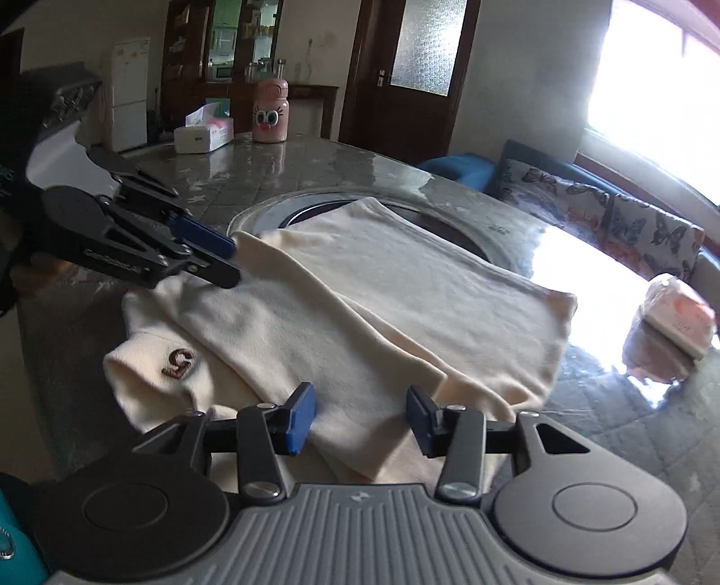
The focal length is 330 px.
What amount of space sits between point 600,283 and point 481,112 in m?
1.807

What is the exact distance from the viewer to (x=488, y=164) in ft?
5.125

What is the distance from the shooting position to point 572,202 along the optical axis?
55.98 inches

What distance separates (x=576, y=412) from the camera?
0.651ft

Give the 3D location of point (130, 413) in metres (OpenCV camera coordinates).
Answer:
(-0.118, 0.052, 0.137)

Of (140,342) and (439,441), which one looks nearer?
(439,441)

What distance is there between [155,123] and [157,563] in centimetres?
479.1

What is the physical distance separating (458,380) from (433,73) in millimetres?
2593

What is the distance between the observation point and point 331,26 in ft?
6.104

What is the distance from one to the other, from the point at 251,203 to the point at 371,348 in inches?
11.04

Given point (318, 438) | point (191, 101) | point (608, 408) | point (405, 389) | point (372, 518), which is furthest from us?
point (191, 101)

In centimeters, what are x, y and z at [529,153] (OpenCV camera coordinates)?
(95.4, -89.2, 156.1)

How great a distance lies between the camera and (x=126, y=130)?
9.160ft

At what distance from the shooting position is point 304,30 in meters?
1.971

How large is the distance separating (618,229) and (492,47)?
1.292 metres

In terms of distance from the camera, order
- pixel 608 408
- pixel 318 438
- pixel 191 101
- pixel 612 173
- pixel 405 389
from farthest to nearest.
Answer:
pixel 191 101
pixel 612 173
pixel 608 408
pixel 405 389
pixel 318 438

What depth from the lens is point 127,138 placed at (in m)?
2.868

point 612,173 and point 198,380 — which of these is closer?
point 198,380

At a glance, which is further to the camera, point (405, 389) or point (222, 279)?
point (222, 279)

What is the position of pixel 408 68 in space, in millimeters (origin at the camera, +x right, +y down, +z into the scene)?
(373, -1866, 2048)

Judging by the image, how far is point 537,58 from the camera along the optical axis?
52.10 inches

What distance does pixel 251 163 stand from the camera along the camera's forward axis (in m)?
0.523

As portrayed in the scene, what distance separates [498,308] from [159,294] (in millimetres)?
275
